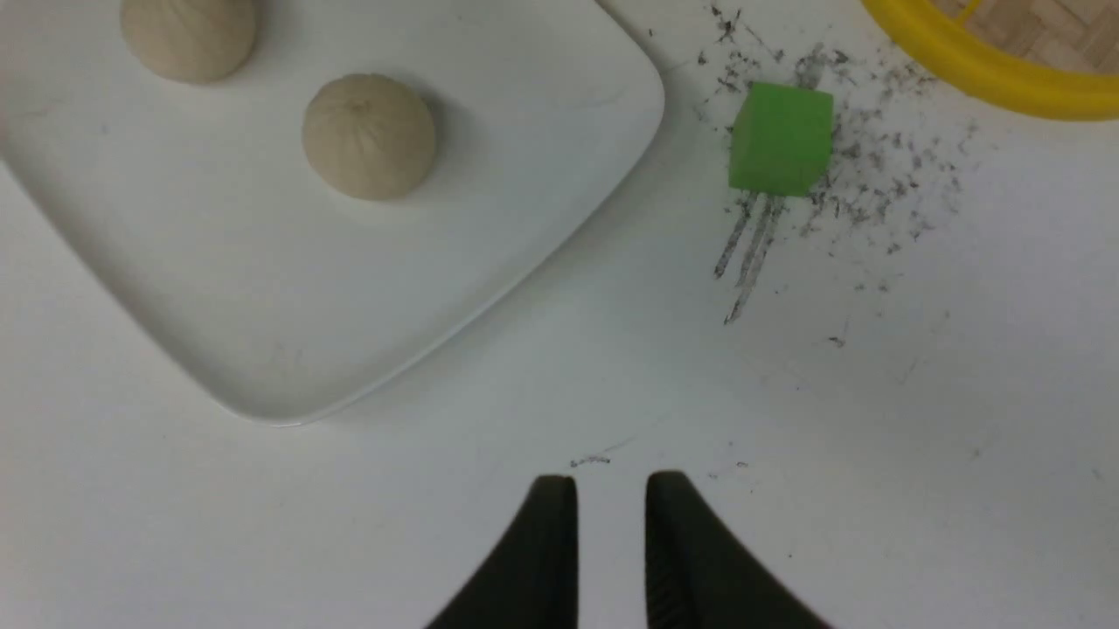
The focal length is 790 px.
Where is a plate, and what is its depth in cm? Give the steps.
Location: (262, 306)
Endpoints: (42, 211), (593, 211)
Apparent size = 593 − 42 = 551 px
Physical size ≈ 22.8 cm
Distance = focal length × physical size ÷ apparent size = 790 × 22.8 ÷ 551 = 32.7 cm
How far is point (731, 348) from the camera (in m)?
0.341
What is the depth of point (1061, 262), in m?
0.365
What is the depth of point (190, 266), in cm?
32.8
